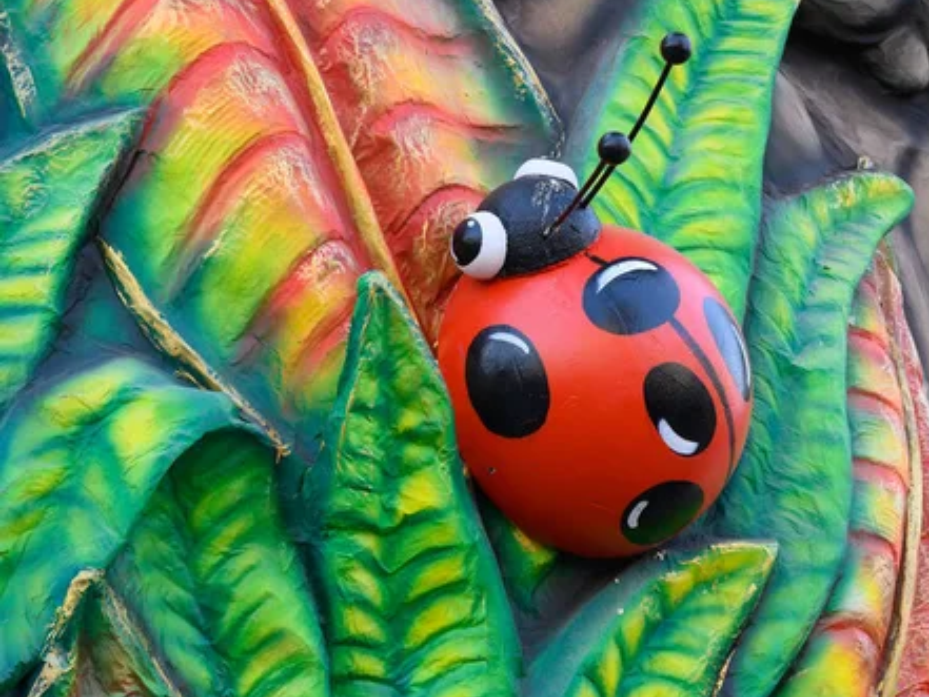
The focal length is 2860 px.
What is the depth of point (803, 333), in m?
1.850
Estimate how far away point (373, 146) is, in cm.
174.0
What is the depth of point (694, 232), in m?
1.825
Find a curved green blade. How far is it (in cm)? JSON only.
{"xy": [799, 417], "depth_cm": 180.4}
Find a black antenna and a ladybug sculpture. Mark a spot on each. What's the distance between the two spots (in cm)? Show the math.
Black antenna: pixel (622, 142), depth ≈ 158.1 cm
Ladybug sculpture: pixel (590, 363), depth ≈ 159.5 cm
Difference across the image ≈ 12.3 cm
Depth difference = 159.5 - 158.1 = 1.4 cm
Straight-line distance = √(difference across the image² + depth difference²) = √(12.3² + 1.4²) = 12.4 cm
